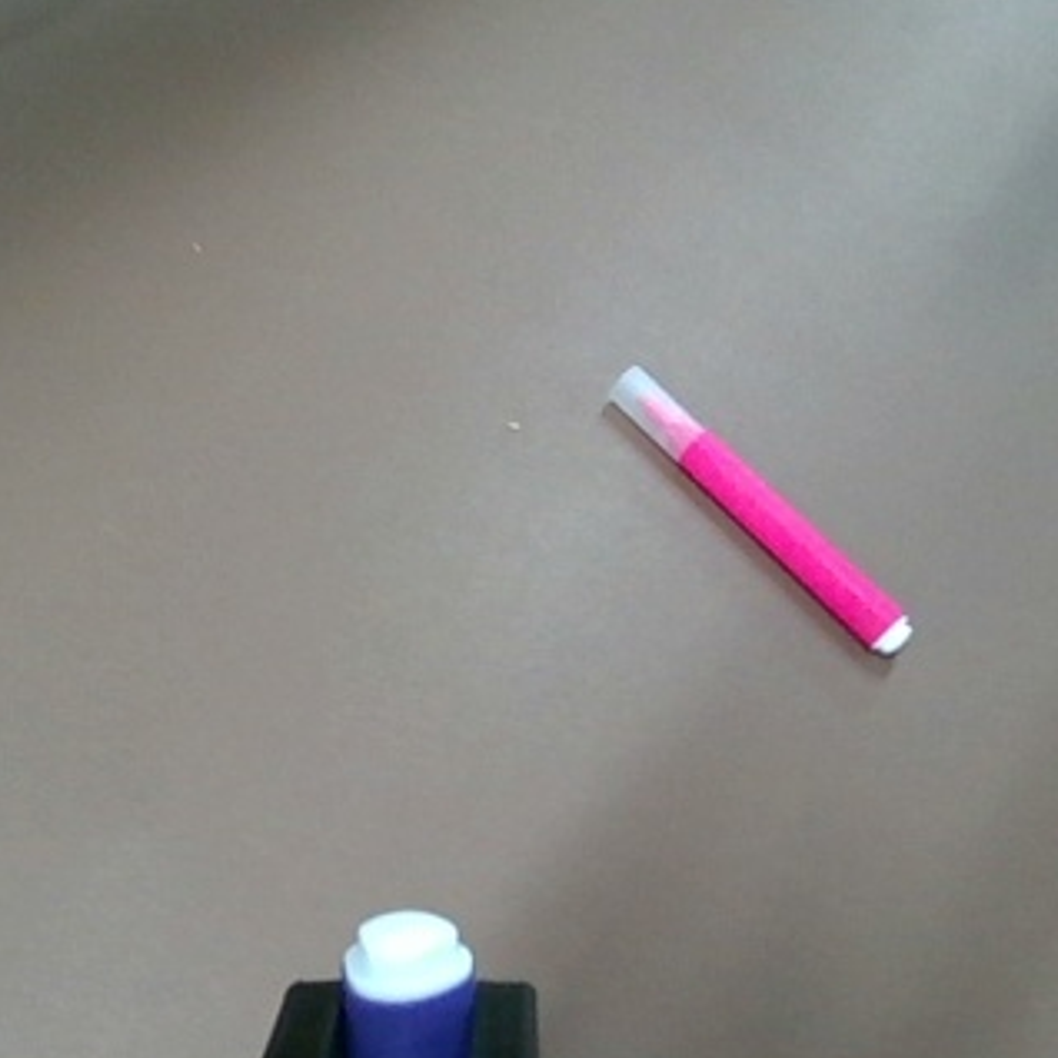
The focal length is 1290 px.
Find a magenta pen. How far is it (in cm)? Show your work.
Position in the image: (700, 454)
Edge pixels: (620, 378), (903, 645)
Size in the image = √((903 − 620)² + (645 − 378)²) = 389 px
True size ≈ 13.7 cm
Distance from the camera = focal length × true size / size in the image = 1290 × 13.7 / 389 = 45.4 cm
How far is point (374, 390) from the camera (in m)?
0.45
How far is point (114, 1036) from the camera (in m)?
0.32
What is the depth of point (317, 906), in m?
0.35
